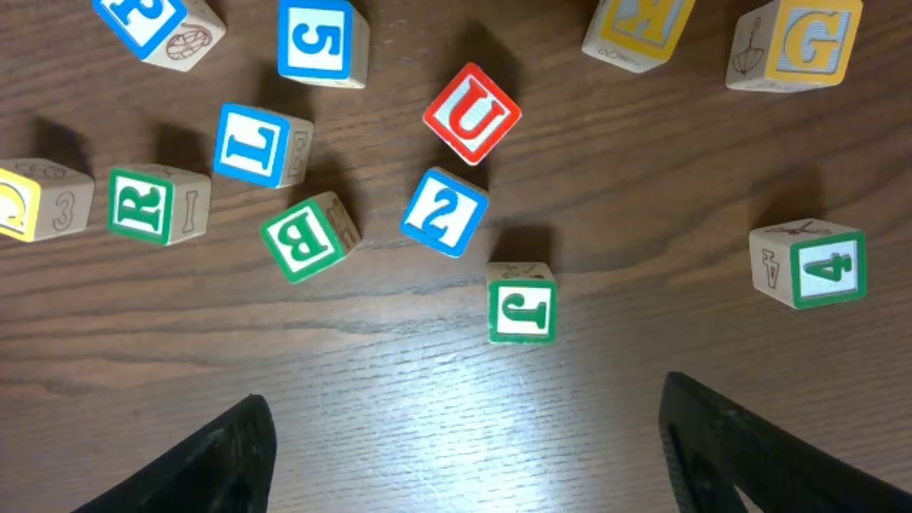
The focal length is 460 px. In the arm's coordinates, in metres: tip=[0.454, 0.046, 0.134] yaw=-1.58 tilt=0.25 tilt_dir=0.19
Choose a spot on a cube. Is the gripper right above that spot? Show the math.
Cube: at (46, 191)
Going straight down, the gripper lands at: (467, 273)
Gap right in the picture ≈ -0.189 m
Gap up in the picture ≈ 0.042 m
Picture right, in the arm's axes = (cos(yaw), sin(yaw)) = (cos(-1.58), sin(-1.58)) = (-0.009, -1.000)
Picture up, in the arm's axes = (-sin(yaw), cos(yaw)) = (1.000, -0.009)
Move = gap right * picture right + gap up * picture up = -0.189 * (-0.009, -1.000) + 0.042 * (1.000, -0.009) = (0.044, 0.189) m
New position = tip + move = (0.454, 0.046) + (0.044, 0.189) = (0.498, 0.235) m
Length of the move = sqrt(0.044^2 + 0.189^2) = 0.194 m
Lined up (within 0.02 m)? 0.194 >= 0.02, so no
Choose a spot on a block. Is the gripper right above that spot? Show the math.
Block: at (808, 248)
Going straight down, the gripper lands at: (467, 273)
Gap right in the picture ≈ 0.145 m
Gap up in the picture ≈ 0.019 m
Picture right, in the arm's axes = (cos(yaw), sin(yaw)) = (cos(-1.58), sin(-1.58)) = (-0.009, -1.000)
Picture up, in the arm's axes = (-sin(yaw), cos(yaw)) = (1.000, -0.009)
Move = gap right * picture right + gap up * picture up = 0.145 * (-0.009, -1.000) + 0.019 * (1.000, -0.009) = (0.018, -0.145) m
New position = tip + move = (0.454, 0.046) + (0.018, -0.145) = (0.472, -0.099) m
Length of the move = sqrt(0.018^2 + (-0.145)^2) = 0.146 m
Lined up (within 0.02 m)? 0.146 >= 0.02, so no
